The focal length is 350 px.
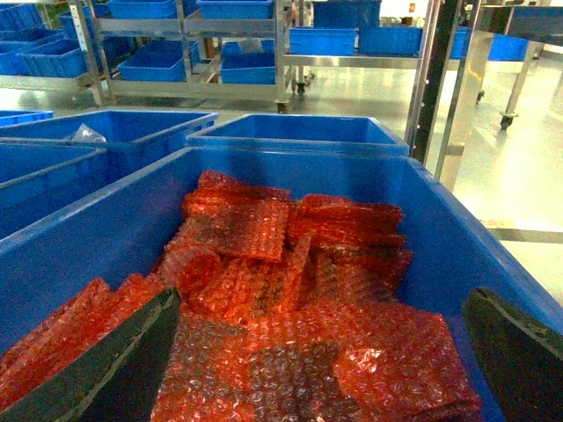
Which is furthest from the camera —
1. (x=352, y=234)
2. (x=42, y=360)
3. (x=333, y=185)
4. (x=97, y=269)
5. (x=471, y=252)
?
(x=333, y=185)

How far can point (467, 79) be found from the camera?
691 mm

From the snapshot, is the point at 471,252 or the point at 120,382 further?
the point at 471,252

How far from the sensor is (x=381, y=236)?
0.446 metres

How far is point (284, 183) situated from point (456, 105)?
1.403 ft

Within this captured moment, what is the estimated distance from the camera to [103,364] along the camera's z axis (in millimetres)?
69

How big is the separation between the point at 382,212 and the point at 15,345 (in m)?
0.386

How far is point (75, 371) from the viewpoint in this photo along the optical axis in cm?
6.7

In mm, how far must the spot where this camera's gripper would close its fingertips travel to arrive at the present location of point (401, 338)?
180

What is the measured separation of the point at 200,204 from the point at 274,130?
522 millimetres

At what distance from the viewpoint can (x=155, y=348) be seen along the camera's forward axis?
8.4 cm

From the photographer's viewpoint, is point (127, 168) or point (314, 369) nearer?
point (314, 369)

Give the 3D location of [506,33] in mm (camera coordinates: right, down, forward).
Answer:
(399, -337, 637)

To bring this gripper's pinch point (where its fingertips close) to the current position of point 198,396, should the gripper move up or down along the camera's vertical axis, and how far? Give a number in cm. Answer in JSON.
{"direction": "down", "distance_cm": 8.7}

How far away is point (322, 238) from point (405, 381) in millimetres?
229

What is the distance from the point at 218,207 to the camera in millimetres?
483

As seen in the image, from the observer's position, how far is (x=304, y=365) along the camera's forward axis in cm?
24.3

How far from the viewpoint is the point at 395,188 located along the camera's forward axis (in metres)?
0.525

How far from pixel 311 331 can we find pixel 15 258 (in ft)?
0.699

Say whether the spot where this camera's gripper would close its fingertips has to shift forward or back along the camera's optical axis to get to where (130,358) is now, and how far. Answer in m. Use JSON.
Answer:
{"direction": "back", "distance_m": 0.028}

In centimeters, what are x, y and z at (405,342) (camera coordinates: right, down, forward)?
(8.4, 8.8, 25.0)

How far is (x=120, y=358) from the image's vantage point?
0.231 ft

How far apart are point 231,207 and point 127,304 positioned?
0.233 metres

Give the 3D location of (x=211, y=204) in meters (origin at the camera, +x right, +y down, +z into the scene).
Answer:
(-0.104, -0.020, 0.489)

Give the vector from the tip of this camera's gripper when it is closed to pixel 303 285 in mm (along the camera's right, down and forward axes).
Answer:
(7, 43, 251)

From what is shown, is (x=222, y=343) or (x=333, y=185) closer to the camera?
(x=222, y=343)

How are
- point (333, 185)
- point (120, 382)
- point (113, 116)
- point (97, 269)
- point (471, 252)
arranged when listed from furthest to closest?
point (113, 116) > point (333, 185) > point (97, 269) > point (471, 252) > point (120, 382)
